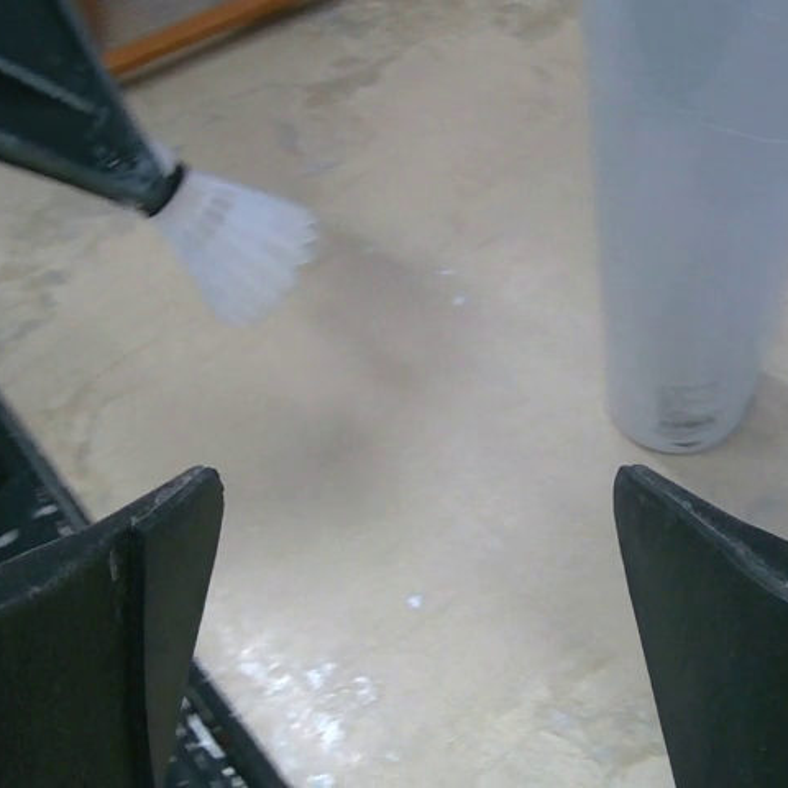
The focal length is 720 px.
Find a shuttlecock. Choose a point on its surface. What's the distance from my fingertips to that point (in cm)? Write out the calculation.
Where the fingertips would meet: pixel (417, 478), depth ≈ 15.0 cm
Shuttlecock: pixel (240, 237), depth ≈ 28.5 cm
Forward = object depth - fingertip depth = 28.5 - 15.0 = 13.5 cm
Right of the fingertips ≈ -7.3 cm
Down from the fingertips ≈ -8.3 cm
Distance = √(forward² + right² + down²) = √(13.5² + (-7.3)² + (-8.3)²) = 17.4 cm
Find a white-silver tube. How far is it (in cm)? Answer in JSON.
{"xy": [723, 74], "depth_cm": 15.1}
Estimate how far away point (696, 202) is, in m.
0.185
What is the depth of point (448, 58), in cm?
48.2
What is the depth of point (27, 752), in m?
0.076
